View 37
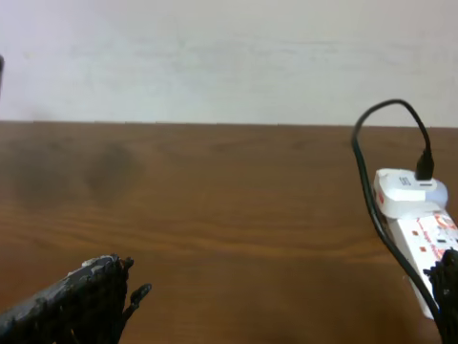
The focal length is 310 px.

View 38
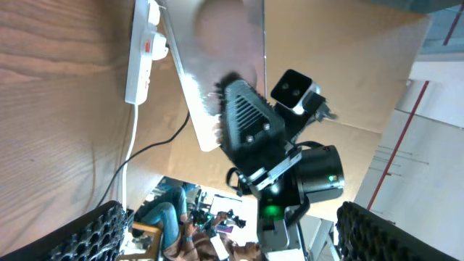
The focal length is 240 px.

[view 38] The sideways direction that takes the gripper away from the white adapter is right.
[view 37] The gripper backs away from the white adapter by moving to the left.
